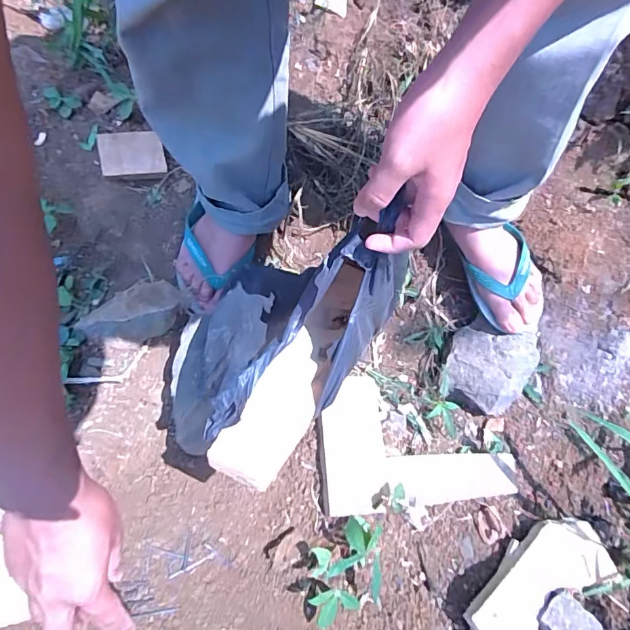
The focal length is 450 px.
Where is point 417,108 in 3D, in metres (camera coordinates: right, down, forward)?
(0.065, -0.132, 0.277)

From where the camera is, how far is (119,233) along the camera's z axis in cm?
68.1

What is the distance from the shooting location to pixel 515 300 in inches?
23.95

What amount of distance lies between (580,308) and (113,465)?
67.2 centimetres

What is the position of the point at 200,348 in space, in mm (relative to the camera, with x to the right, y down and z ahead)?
(-139, 40, 571)

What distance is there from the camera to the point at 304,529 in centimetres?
52.5

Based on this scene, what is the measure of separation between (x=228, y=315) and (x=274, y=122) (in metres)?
0.228

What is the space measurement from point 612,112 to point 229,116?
1.972ft

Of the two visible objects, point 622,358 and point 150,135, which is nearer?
point 622,358

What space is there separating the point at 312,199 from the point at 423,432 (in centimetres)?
39.5

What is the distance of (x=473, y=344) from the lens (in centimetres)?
62.2

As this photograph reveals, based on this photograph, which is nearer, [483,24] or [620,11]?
[483,24]

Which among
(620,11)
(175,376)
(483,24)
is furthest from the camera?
(175,376)

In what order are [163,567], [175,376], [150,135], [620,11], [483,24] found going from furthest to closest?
[150,135], [175,376], [163,567], [620,11], [483,24]

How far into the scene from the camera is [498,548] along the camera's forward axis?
56.9 cm

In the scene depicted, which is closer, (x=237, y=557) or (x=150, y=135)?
(x=237, y=557)

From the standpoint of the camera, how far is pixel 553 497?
617mm

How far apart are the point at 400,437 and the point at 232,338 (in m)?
0.295

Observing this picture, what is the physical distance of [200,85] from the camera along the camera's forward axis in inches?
17.21

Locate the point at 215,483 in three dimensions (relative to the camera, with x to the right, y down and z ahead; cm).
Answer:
(-11.1, 19.0, 53.8)

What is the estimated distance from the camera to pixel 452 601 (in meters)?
0.548

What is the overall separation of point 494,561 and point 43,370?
53.9 cm

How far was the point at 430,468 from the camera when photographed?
60.2 centimetres
